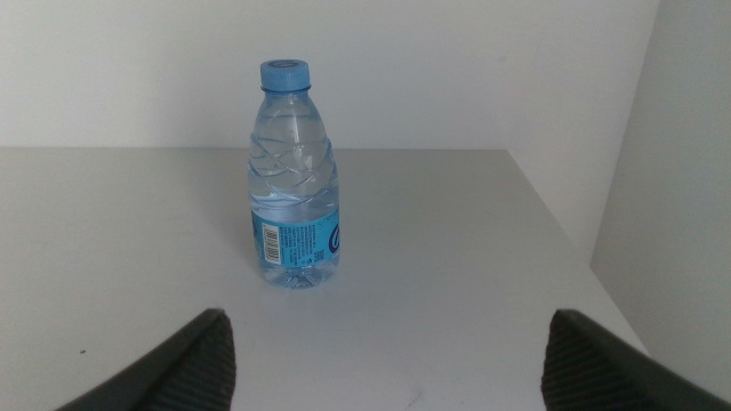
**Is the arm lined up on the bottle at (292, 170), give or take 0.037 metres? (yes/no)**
no

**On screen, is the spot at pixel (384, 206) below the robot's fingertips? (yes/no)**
no

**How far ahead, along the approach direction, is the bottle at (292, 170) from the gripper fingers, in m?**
0.24 metres

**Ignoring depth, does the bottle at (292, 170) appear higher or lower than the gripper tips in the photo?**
higher

